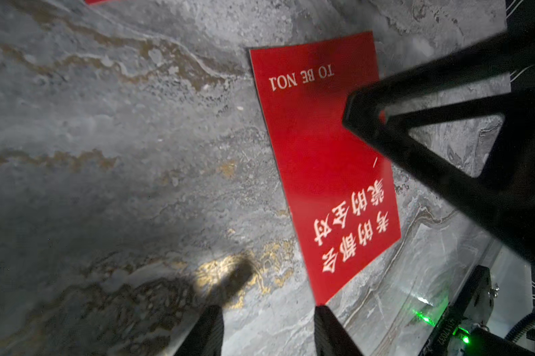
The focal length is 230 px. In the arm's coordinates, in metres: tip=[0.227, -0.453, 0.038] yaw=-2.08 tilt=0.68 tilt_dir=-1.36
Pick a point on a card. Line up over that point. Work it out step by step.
Card: pixel (335, 175)
Spot straight below the gripper: (244, 294)
Error right in the image ~ 0.062 m
Error up in the image ~ 0.059 m
Image right, in the arm's axes = (cos(yaw), sin(yaw)) = (cos(-2.08), sin(-2.08)) = (-0.487, -0.873)
Image up, in the arm's axes = (-sin(yaw), cos(yaw)) = (0.873, -0.487)
Move = error right * image right + error up * image up = 0.062 * (-0.487, -0.873) + 0.059 * (0.873, -0.487) = (0.021, -0.083) m
Goal = tip + move = (0.227, -0.453) + (0.021, -0.083) = (0.248, -0.536) m
Distance to move = sqrt(0.021**2 + (-0.083)**2) = 0.086 m
Lined up before moving (within 0.02 m)? 0.086 >= 0.02, so no
